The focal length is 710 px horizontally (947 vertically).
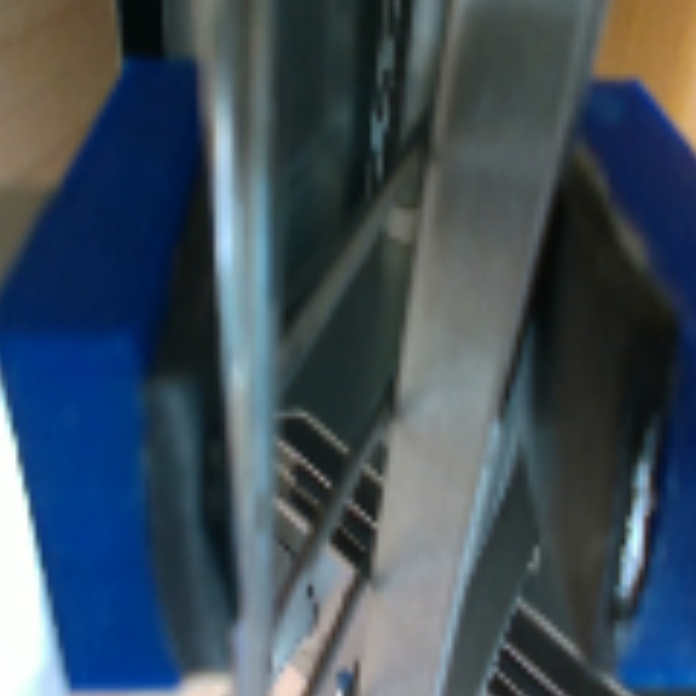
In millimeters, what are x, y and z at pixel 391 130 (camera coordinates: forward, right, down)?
(282, 17, -64)

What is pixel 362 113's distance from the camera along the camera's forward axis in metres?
0.282

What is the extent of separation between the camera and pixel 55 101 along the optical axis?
0.179 meters

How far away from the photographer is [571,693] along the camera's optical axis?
0.680 ft

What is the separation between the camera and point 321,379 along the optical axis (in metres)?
0.261

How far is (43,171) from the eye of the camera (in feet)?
0.600

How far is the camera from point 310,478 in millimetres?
250

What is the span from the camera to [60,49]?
176mm

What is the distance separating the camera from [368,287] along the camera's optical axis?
0.292 meters

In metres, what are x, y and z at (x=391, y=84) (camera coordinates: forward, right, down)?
(0.279, 0.017, -0.077)

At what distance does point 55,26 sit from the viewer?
0.172 m

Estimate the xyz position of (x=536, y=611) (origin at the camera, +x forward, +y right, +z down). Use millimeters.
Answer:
(211, 55, 58)
